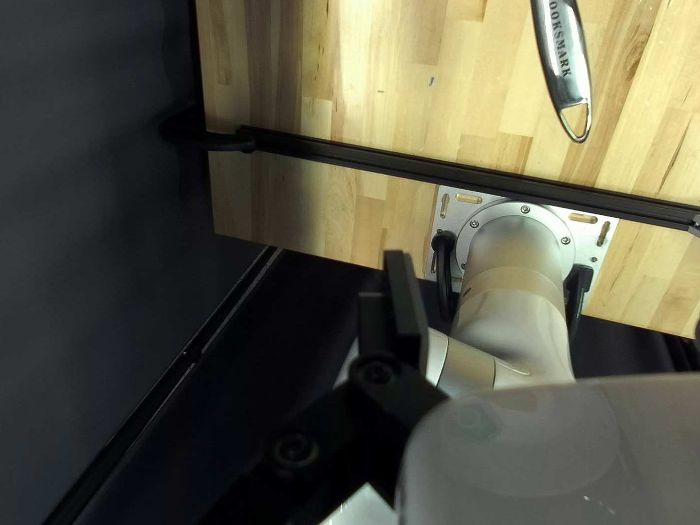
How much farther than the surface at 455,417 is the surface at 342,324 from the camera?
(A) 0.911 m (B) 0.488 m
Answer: A
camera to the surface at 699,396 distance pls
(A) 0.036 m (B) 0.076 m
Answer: B
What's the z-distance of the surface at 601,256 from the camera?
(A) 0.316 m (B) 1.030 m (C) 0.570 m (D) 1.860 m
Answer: C
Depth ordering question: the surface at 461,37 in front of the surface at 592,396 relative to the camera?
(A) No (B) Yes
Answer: A
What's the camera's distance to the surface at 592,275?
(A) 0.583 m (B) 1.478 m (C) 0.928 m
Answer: A
